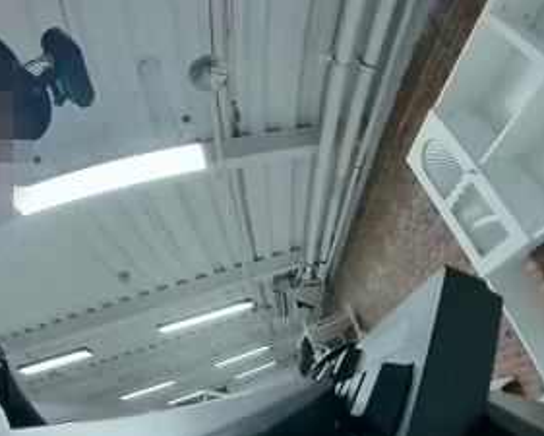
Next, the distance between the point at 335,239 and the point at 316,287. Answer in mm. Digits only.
1115

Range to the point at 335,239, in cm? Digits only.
257

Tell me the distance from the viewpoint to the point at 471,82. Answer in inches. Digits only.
31

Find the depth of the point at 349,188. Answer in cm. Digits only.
209

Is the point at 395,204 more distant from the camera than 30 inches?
yes

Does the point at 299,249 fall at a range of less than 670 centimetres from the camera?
yes

